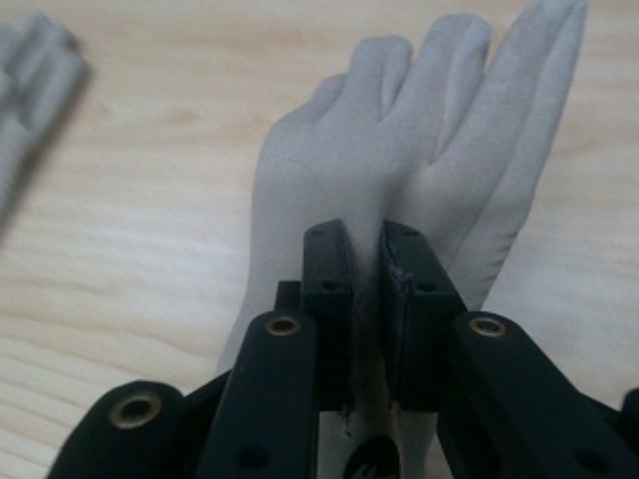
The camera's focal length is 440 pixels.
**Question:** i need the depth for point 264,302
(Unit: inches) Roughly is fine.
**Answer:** Depth: 6 inches.

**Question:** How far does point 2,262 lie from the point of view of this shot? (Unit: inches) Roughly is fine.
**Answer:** That's 7 inches.

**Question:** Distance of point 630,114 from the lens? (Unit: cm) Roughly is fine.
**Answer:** Its depth is about 19 centimetres.

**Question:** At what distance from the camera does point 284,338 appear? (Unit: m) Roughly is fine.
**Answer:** Point 284,338 sits about 0.07 metres away.

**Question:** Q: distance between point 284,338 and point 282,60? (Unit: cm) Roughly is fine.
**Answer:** Around 20 centimetres.

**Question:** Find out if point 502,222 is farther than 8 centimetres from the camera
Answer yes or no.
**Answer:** yes

